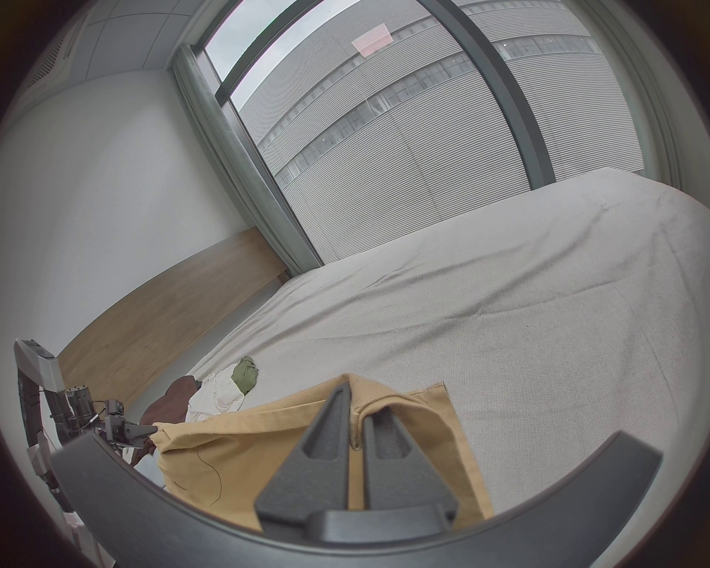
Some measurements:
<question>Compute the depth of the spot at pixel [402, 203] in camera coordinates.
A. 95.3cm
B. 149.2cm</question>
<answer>A.</answer>
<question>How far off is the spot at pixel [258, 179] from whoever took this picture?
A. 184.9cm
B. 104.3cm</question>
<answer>B.</answer>
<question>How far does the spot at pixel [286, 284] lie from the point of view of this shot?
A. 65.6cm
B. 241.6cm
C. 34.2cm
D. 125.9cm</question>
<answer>D.</answer>
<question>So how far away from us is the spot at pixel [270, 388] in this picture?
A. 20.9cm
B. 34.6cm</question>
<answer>B.</answer>
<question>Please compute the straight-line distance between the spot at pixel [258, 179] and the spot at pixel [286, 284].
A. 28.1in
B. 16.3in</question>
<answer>A.</answer>
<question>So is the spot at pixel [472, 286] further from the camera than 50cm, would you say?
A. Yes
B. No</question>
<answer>B.</answer>
